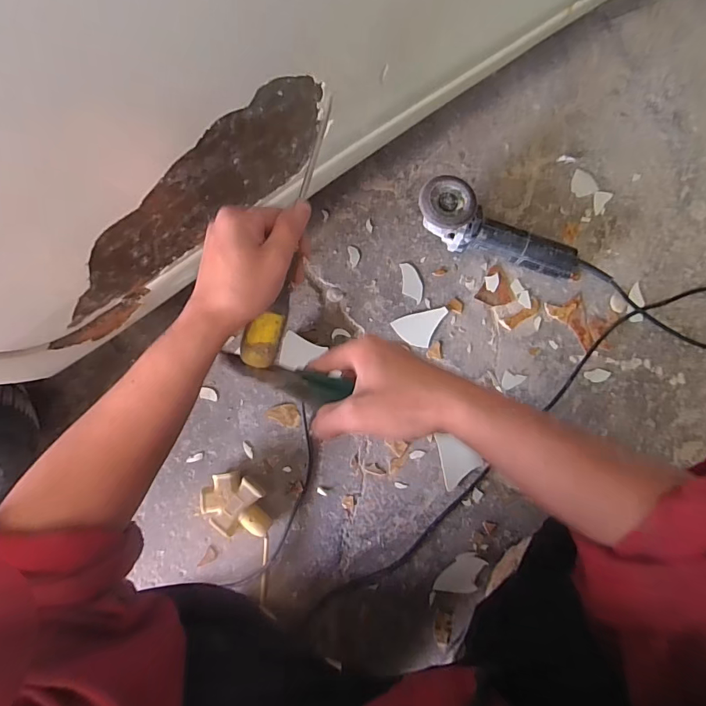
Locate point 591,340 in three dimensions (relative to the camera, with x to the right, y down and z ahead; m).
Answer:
(0.405, -0.021, 0.723)

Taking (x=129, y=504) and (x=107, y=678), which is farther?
(x=129, y=504)

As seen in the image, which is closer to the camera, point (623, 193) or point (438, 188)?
point (438, 188)

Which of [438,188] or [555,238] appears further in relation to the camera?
[555,238]

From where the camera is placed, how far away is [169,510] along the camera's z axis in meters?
0.68

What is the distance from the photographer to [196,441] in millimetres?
702

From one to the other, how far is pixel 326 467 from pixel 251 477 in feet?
0.40

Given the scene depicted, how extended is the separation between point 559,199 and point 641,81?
0.31 m

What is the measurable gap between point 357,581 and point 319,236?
22.66 inches

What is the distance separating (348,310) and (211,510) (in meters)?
0.39

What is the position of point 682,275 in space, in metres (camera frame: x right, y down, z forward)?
(0.579, -0.135, 0.750)

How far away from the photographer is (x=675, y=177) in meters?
0.78

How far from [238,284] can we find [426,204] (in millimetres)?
445

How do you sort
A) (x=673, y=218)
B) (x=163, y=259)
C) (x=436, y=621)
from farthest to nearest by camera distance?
(x=673, y=218), (x=436, y=621), (x=163, y=259)

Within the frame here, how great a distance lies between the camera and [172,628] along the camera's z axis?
29.0 centimetres

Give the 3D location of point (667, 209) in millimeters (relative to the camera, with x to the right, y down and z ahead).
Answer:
(567, -258, 769)

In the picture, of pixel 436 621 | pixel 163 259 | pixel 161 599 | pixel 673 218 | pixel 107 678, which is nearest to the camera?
pixel 107 678

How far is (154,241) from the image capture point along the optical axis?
0.37 meters

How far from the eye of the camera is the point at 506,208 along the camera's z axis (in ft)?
2.54

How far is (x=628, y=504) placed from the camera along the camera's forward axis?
0.25 meters

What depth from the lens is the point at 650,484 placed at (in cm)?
24.7

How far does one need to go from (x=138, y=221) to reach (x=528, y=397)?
621mm

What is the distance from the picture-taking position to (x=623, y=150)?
793 millimetres
